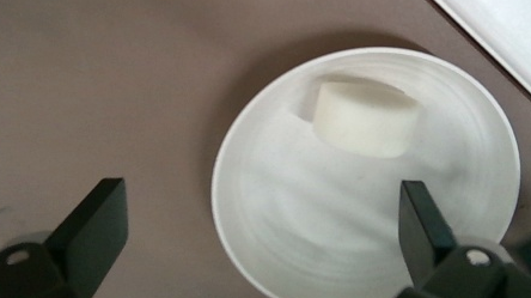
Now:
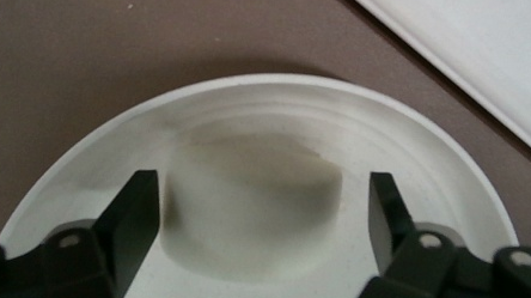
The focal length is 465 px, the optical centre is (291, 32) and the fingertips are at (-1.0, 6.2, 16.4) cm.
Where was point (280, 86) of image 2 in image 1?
[388, 54]
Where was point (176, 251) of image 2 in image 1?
[320, 135]
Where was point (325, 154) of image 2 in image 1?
[407, 92]
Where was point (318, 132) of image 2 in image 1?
[405, 79]
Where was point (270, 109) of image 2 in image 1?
[378, 64]
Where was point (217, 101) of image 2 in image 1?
[348, 59]
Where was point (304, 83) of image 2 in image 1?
[403, 53]
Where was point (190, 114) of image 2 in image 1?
[331, 65]
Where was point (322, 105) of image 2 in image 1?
[410, 65]
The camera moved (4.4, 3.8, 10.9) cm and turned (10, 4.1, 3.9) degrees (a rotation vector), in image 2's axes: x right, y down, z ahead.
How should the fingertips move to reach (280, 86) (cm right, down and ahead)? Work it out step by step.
Match in image 1: (388, 54)
Lens distortion: small
Corrected for the turn = (388, 54) rotated by (-10, -4.1, -3.9) degrees = (360, 130)
Shift in x = 360 - 280 = 80 px
Pixels from centre = 360 - 291 = 69 px
Depth = (focal length × move right - pixels from centre × move ahead) / shift = (465 × 4.4 - 69 × 10.9) / 80 = (2046 - 752.1) / 80 = 1293.9 / 80 = 16.2 cm
Right of the camera = (x - centre x) × depth / focal length = (280 - 291) × 16.2 / 465 = -0.4 cm
Down from the camera = (y - centre y) × depth / focal length = (86 - 32) × 16.2 / 465 = 1.9 cm
Offset = (right, down, depth) - fingertips = (-0.4, 1.9, 16.2) - (-1.0, 6.2, 16.4) = (0.6, -4.3, -0.2) cm
Is that point where the fingertips would close? no
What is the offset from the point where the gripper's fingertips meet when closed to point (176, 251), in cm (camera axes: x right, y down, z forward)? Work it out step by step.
Match in image 1: (320, 135)
Lens distortion: small
Corrected for the turn = (320, 135) rotated by (-10, -4.1, -3.9) degrees = (297, 223)
Shift in x = 297 - 176 = 121 px
Pixels from centre = 297 - 291 = 6 px
Depth = (focal length × move right - pixels from centre × move ahead) / shift = (465 × 4.4 - 6 × 10.9) / 121 = (2046 - 65.4) / 121 = 1980.6 / 121 = 16.4 cm
Right of the camera = (x - centre x) × depth / focal length = (176 - 291) × 16.4 / 465 = -4.1 cm
Down from the camera = (y - centre y) × depth / focal length = (251 - 32) × 16.4 / 465 = 7.7 cm
Offset = (right, down, depth) - fingertips = (-4.1, 7.7, 16.4) - (-1.0, 6.2, 16.4) = (-3.1, 1.5, 0.0) cm
Is that point where the fingertips would close? maybe
